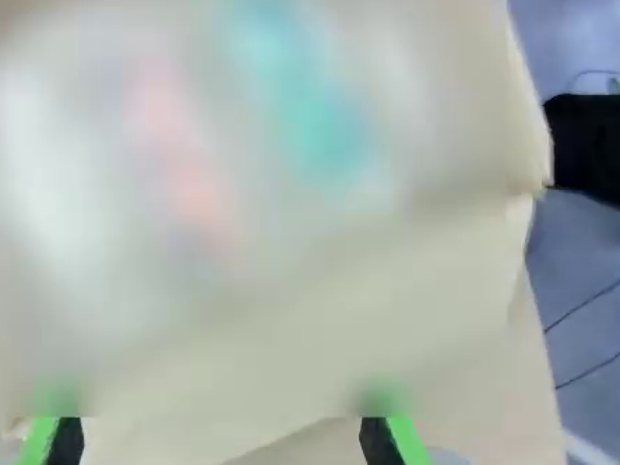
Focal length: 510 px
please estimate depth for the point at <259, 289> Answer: Approx. 13.0 inches
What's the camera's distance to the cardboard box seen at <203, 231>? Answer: Approx. 13.3 inches
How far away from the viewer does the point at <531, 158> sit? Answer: Approx. 11.9 inches
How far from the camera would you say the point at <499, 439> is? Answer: Approx. 16.8 inches
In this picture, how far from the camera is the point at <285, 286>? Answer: Approx. 12.5 inches
